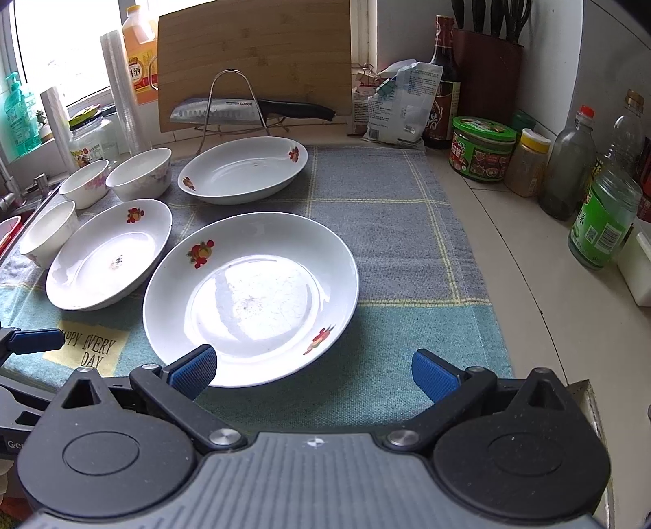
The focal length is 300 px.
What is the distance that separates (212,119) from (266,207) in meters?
0.247

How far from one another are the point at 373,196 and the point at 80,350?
0.376 meters

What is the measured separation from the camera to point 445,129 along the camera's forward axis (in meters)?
0.435

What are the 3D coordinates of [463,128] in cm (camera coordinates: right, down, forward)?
(21.2, -21.5, 35.5)

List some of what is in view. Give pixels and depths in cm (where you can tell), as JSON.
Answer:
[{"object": "knife block", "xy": [488, 61], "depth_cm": 33.8}, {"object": "sink", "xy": [29, 207]}, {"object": "wooden cutting board", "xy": [254, 61], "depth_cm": 40.5}]

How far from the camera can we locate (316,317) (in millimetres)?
238

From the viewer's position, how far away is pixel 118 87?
396 mm

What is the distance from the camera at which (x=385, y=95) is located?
16.57 inches

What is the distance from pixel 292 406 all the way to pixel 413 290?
0.475 feet

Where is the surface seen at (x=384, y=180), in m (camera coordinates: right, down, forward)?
(0.094, -0.133, 0.388)

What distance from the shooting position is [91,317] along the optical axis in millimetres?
253

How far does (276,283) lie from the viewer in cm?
26.7

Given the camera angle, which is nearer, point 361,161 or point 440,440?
point 440,440

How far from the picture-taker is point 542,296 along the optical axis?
0.247 metres

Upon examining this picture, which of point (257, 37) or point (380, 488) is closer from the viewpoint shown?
point (380, 488)

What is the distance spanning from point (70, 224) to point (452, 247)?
0.465 metres

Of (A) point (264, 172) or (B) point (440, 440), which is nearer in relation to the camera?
(B) point (440, 440)

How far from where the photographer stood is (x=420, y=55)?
1.396ft
